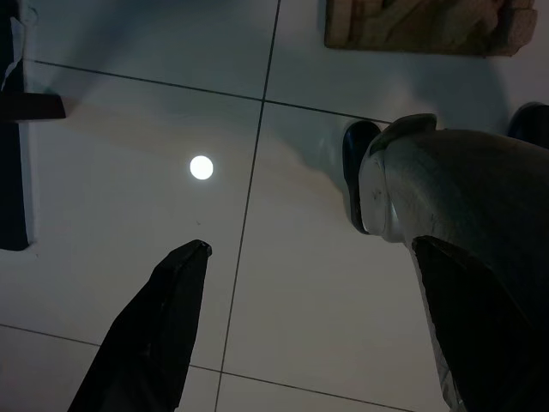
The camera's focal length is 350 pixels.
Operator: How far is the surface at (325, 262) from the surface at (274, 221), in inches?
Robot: 4.7 inches
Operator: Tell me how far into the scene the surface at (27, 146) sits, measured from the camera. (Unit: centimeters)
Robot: 60.9 centimeters
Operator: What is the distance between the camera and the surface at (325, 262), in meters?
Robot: 0.634 meters
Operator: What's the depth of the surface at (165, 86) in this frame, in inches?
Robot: 22.4 inches
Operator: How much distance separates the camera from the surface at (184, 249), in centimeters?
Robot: 9.6 centimeters
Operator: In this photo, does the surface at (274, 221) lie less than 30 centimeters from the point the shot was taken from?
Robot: no
